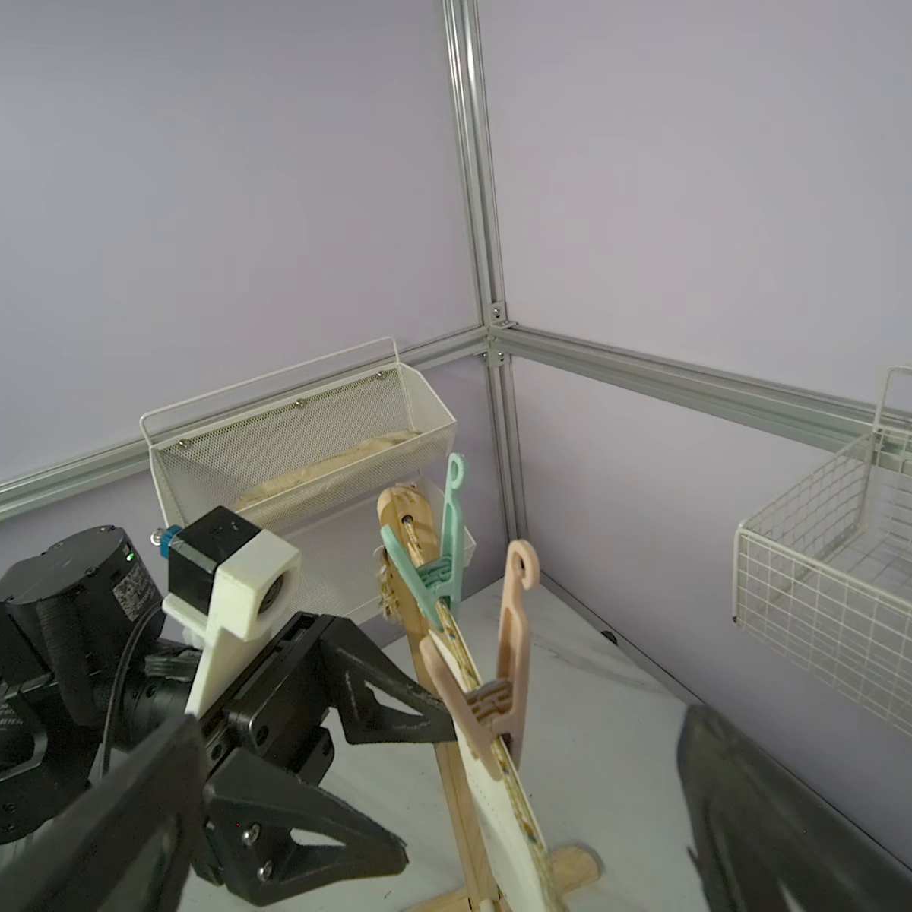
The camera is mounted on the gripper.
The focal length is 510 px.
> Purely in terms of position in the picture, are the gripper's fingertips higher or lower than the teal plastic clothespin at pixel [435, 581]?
Lower
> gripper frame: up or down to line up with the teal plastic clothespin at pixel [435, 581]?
Down
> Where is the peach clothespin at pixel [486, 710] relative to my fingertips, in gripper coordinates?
1.6 centimeters to the right, then 5.9 centimeters down, then 5.1 centimeters forward
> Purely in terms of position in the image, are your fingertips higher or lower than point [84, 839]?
Higher
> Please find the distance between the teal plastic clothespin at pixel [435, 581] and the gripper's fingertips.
About 12.3 centimeters
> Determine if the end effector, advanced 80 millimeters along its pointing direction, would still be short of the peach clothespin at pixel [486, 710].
No
